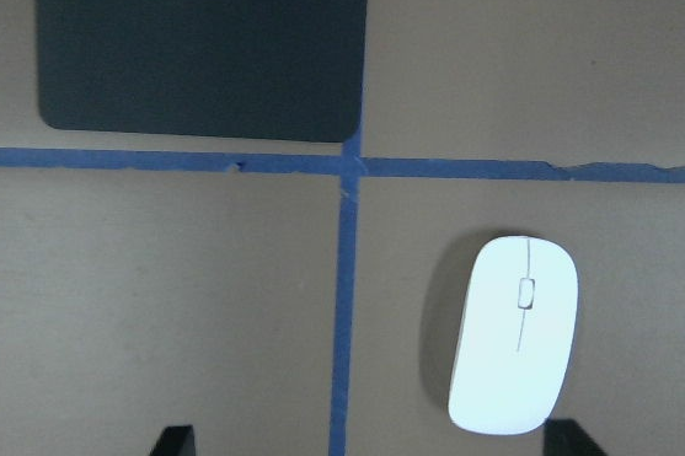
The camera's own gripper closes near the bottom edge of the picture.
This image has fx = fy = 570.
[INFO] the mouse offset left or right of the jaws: 0.08 m right
